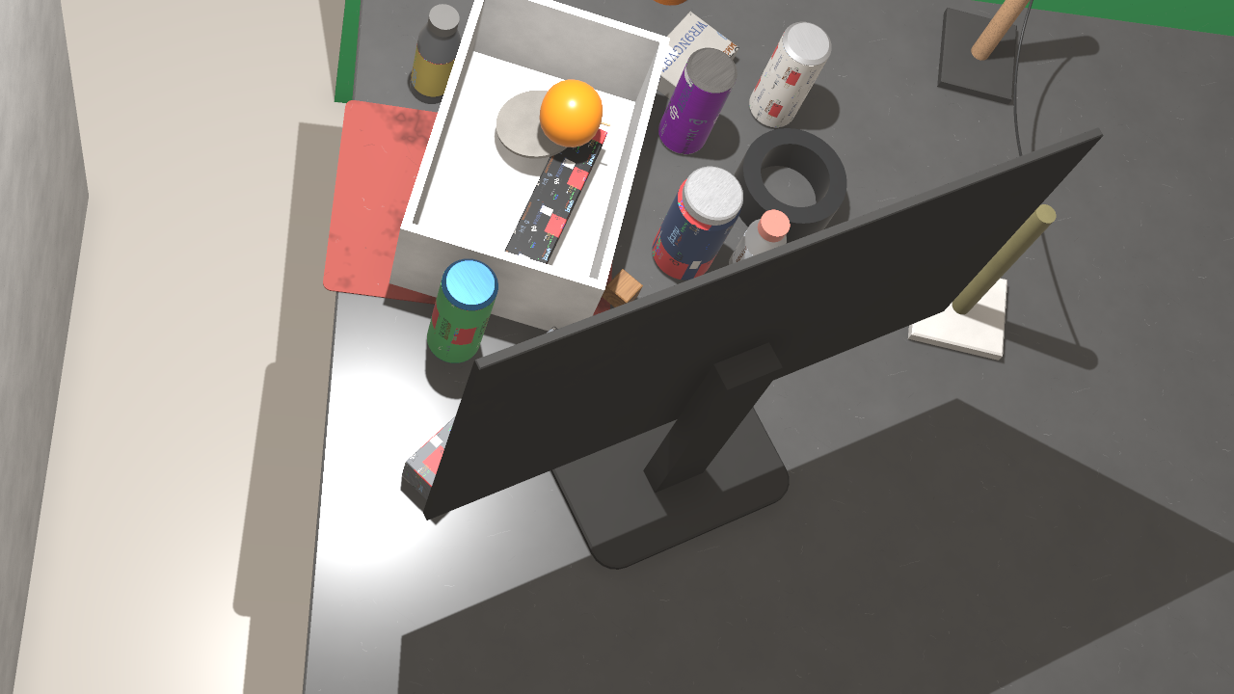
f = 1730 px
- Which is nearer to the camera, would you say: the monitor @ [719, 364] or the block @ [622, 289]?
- the monitor
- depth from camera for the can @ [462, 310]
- ~5.2 ft
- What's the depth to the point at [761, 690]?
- ~5.4 ft
